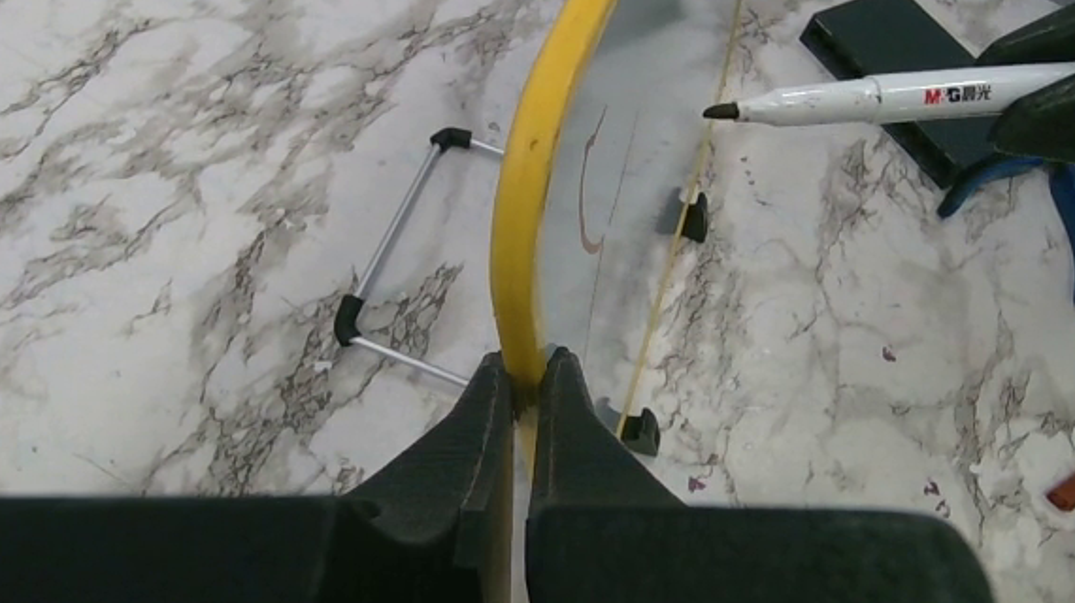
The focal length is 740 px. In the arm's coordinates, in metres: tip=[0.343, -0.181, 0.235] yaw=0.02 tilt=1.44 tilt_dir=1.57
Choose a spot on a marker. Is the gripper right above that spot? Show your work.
Marker: at (985, 89)
Spot straight below the gripper: (470, 574)
Error right in the image ≈ 0.088 m
Error up in the image ≈ 0.051 m
Image right, in the arm's axes = (cos(yaw), sin(yaw)) = (cos(0.02), sin(0.02)) = (1.000, 0.020)
Image up, in the arm's axes = (-sin(yaw), cos(yaw)) = (-0.020, 1.000)
Move = error right × image right + error up × image up = 0.088 × (1.000, 0.020) + 0.051 × (-0.020, 1.000) = (0.087, 0.053) m
New position = tip + move = (0.343, -0.181) + (0.087, 0.053) = (0.430, -0.128) m
Length of the move = √(0.087² + 0.053²) = 0.102 m
Lined up (within 0.02 m)? 0.102 ≥ 0.02, so no
